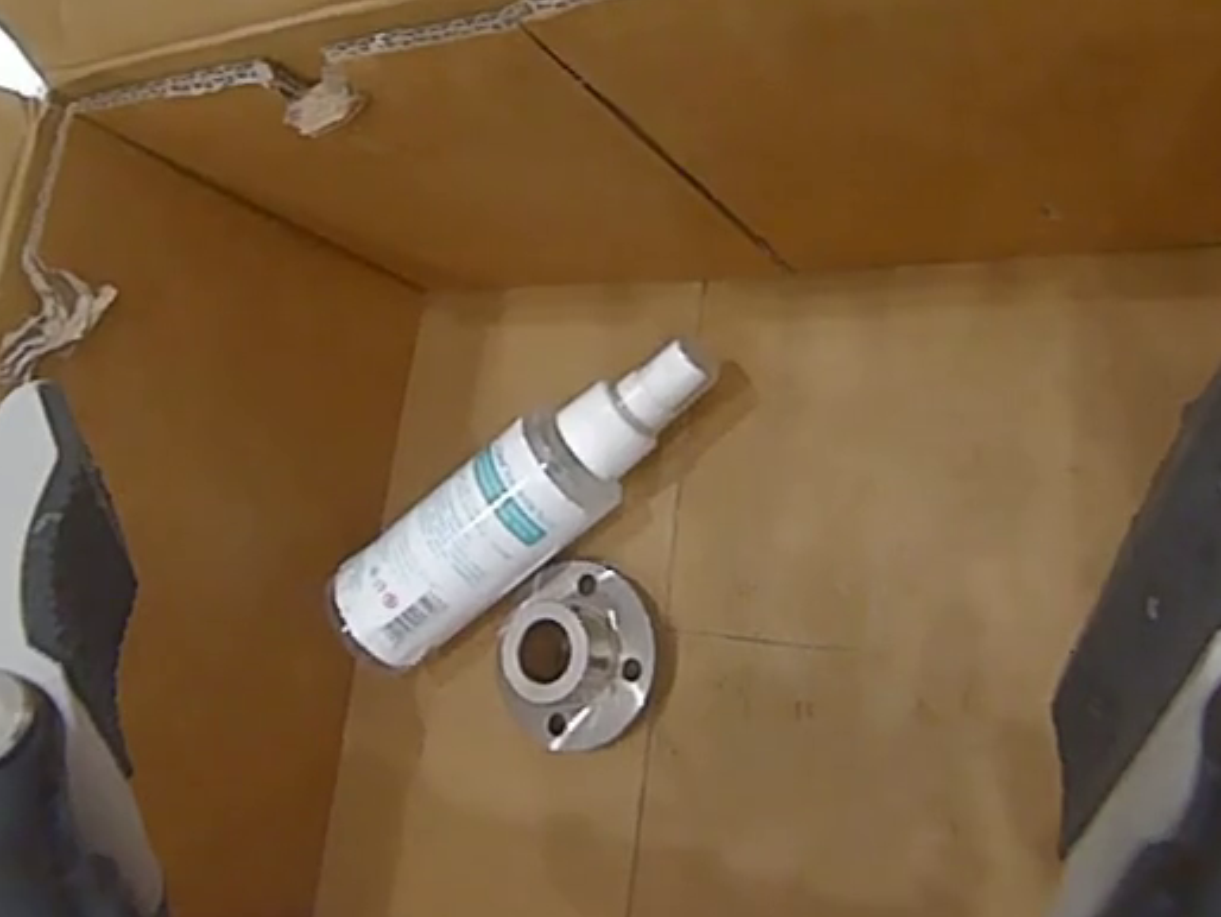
**Estimate the distance from the camera to the spray bottle seen at <538, 490>.**
Somewhere near 33 cm.

**What's the camera's distance to the round metal flange seen at <578, 637>?**
The depth is 32 cm.

**How far should the jaws open to grab the spray bottle seen at <538, 490>?**
4 cm wide.

**For my lab report, what is the width of the round metal flange seen at <578, 637>?**
Probably around 5 cm.

